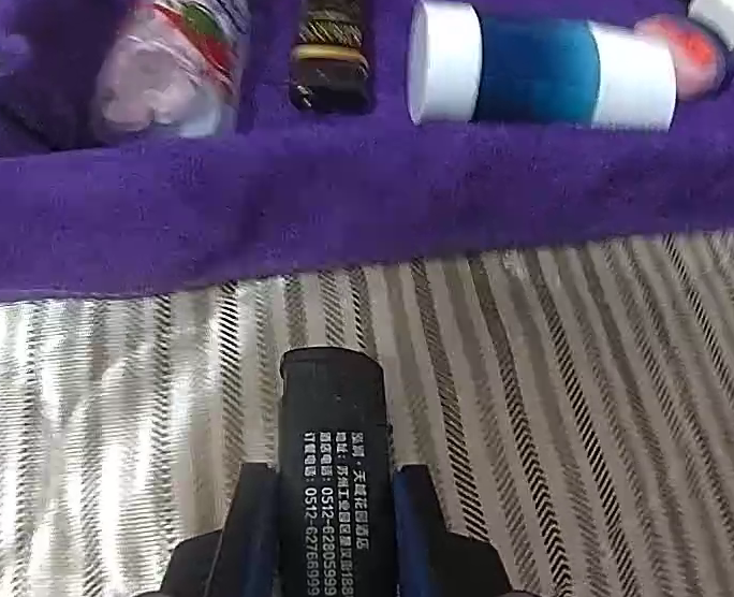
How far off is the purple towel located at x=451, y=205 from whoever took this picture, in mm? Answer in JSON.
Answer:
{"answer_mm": 150}
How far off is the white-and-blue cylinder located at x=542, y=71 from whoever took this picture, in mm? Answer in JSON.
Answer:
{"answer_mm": 165}
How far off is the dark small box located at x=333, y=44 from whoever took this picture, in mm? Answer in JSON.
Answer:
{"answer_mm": 192}
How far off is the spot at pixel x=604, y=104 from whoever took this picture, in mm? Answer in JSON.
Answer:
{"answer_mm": 169}
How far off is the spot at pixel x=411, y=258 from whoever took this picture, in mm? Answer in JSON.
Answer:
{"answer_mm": 163}
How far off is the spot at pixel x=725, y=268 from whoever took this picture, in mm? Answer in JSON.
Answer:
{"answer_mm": 179}
